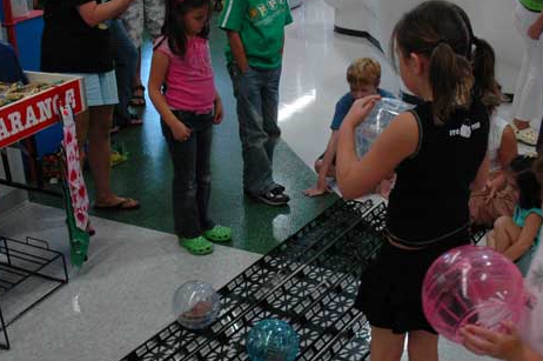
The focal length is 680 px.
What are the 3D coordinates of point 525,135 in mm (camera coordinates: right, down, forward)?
(1680, -290, 4655)

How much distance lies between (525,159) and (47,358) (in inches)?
78.7

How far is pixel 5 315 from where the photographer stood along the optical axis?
2839 millimetres

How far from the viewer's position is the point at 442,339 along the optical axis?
2.69m

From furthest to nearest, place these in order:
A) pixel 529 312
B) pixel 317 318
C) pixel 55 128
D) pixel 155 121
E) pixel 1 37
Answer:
pixel 155 121, pixel 55 128, pixel 1 37, pixel 317 318, pixel 529 312

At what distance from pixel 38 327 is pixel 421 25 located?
6.57 feet

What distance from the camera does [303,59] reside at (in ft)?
23.1

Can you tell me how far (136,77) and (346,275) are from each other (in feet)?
9.90

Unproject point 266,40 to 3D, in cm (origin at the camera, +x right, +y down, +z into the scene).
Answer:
(-3, -70, 347)

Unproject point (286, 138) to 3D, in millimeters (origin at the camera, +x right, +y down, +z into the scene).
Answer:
(102, -300, 4924)

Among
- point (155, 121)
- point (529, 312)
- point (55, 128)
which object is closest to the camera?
point (529, 312)

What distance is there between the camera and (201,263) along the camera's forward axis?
324 centimetres

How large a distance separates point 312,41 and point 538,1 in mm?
3727

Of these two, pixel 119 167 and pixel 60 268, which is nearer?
pixel 60 268

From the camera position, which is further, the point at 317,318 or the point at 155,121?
the point at 155,121

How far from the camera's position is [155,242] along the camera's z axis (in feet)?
11.3

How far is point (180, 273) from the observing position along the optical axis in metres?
3.16

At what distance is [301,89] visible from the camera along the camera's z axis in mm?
6075

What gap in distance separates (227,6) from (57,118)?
39.3 inches

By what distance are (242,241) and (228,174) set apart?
91 centimetres

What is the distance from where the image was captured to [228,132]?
5.03 metres

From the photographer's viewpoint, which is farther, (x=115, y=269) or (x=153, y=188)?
(x=153, y=188)

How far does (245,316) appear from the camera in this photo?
278 cm
